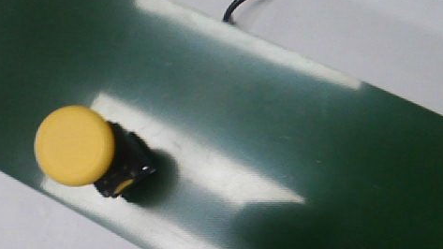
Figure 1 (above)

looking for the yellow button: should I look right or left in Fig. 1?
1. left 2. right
1.
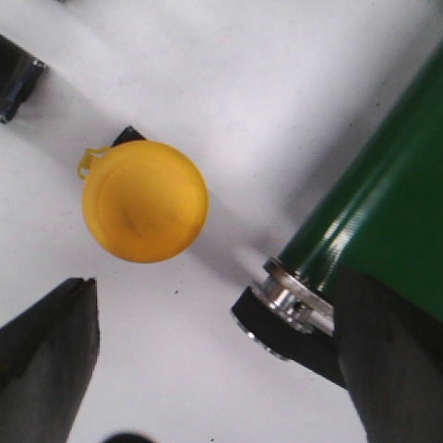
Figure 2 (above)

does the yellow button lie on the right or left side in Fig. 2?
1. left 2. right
1.
